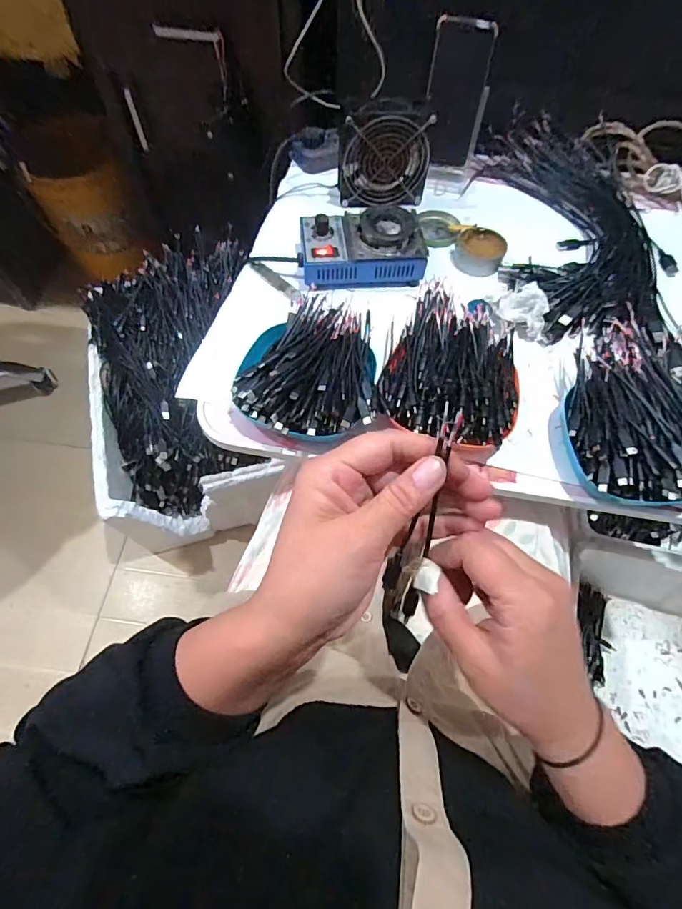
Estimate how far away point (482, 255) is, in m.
0.597
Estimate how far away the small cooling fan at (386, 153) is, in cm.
62.4
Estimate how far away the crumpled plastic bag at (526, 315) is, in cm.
55.0
